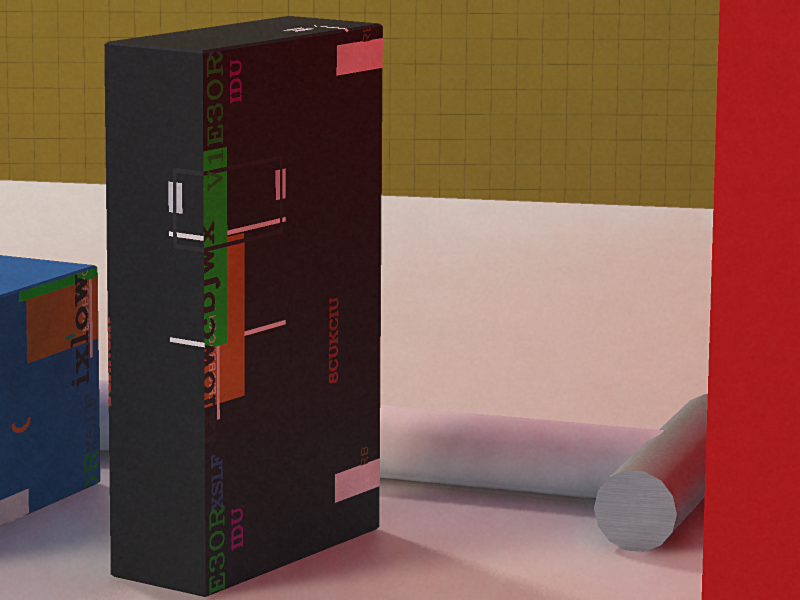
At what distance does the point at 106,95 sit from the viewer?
872 mm

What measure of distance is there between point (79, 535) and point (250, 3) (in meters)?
2.81

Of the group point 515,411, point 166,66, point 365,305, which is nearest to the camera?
point 166,66

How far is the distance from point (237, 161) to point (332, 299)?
69 millimetres

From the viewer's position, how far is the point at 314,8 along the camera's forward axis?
3.73 metres

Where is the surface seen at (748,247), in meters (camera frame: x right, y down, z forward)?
(0.063, -0.009, 0.529)

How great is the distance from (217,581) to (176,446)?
4.3cm

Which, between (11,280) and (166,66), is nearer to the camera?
(166,66)

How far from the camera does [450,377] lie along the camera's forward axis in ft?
3.83

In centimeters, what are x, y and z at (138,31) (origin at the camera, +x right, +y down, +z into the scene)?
(-33.1, -34.0, 372.3)

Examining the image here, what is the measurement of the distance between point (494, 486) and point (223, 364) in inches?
6.08

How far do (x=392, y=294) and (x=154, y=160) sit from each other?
1.541ft

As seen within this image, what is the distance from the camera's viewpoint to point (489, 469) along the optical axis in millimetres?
991

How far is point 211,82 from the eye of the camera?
854 mm

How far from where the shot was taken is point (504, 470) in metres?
0.99

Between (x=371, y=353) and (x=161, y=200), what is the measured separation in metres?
0.11

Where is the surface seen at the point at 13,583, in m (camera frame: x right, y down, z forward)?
(-0.118, 0.086, 0.895)

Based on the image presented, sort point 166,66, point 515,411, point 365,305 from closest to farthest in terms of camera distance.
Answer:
point 166,66
point 365,305
point 515,411

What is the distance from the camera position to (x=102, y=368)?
1179 millimetres

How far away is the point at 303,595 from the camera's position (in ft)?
2.91

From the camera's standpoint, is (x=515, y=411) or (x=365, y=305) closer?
(x=365, y=305)

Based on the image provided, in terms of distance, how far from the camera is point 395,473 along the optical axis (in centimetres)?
100.6
